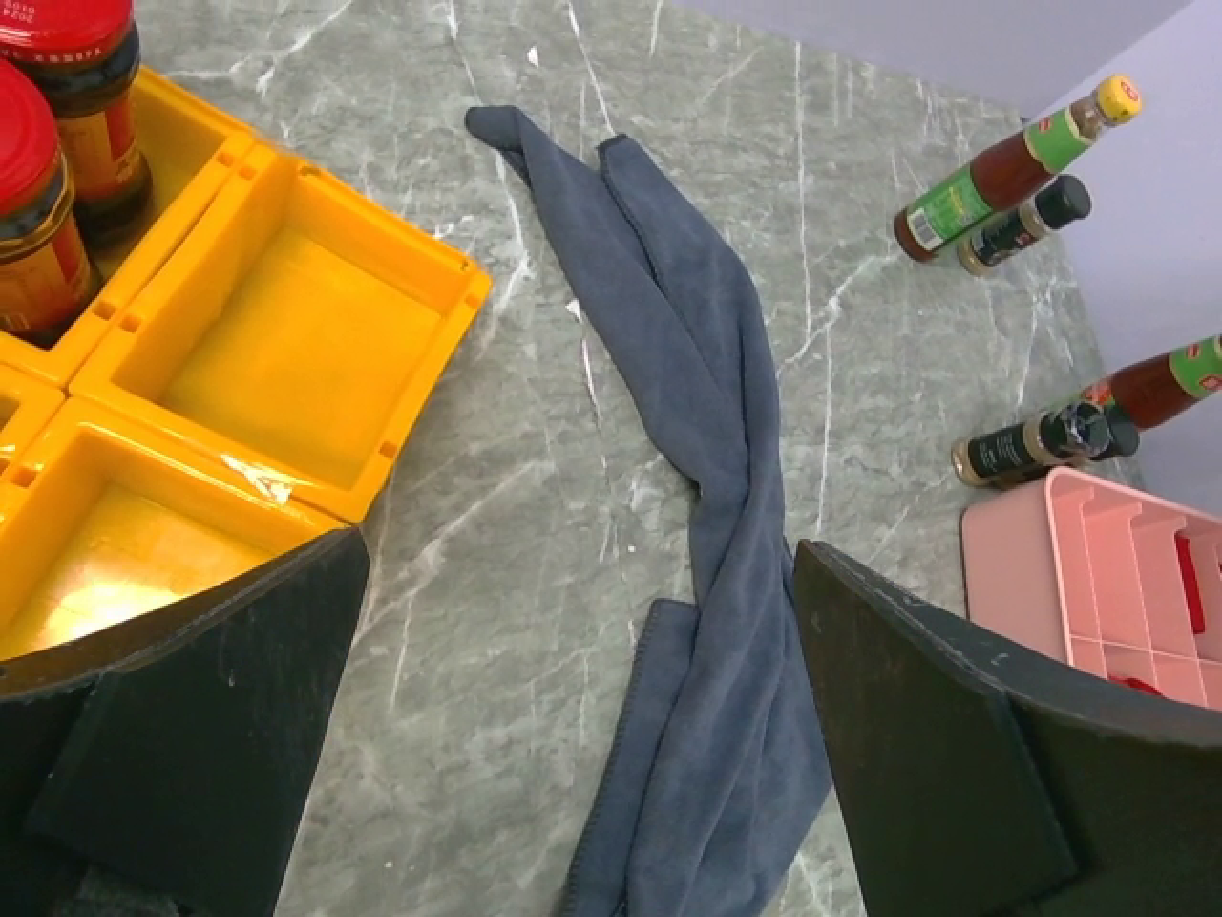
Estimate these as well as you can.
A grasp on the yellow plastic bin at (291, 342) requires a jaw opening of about 11.7 cm.
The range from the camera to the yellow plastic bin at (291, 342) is 39.4 cm.
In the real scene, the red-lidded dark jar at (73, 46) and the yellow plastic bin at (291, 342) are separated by 16.0 cm, point to point.
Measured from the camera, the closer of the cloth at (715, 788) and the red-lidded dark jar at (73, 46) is the red-lidded dark jar.
